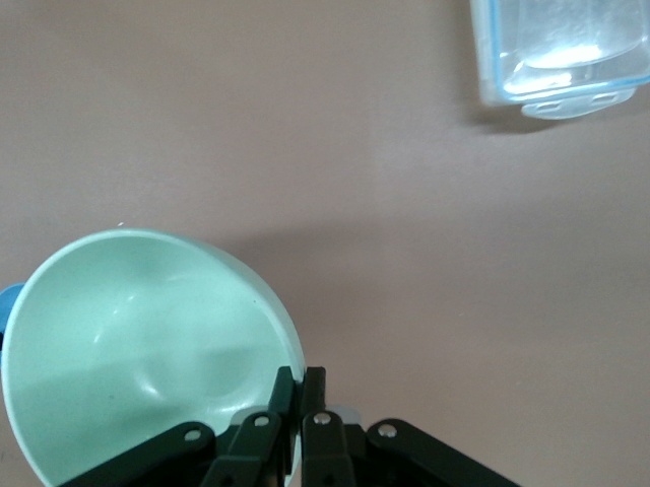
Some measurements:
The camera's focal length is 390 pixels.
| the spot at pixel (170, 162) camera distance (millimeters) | 454 |
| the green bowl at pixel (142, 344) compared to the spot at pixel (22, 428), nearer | spot at pixel (22, 428) |
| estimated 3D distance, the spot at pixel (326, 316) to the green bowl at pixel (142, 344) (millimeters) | 286 |
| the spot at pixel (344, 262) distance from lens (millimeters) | 439 |
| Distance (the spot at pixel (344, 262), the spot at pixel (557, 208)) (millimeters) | 225 |
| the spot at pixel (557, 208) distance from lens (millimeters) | 395 |
